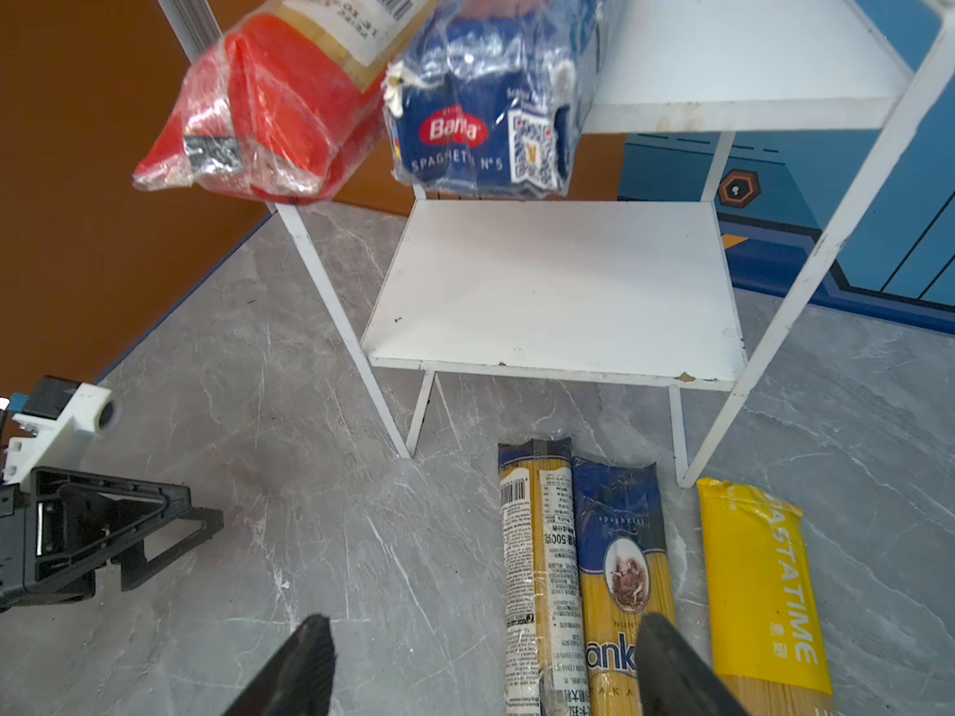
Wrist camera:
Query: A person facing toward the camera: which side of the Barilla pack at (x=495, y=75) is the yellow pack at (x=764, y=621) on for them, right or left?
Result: left
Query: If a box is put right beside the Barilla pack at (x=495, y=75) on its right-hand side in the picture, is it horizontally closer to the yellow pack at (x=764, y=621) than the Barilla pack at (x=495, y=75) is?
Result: yes
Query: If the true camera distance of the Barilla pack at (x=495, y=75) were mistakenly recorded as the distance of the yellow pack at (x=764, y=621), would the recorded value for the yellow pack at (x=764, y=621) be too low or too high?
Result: too low
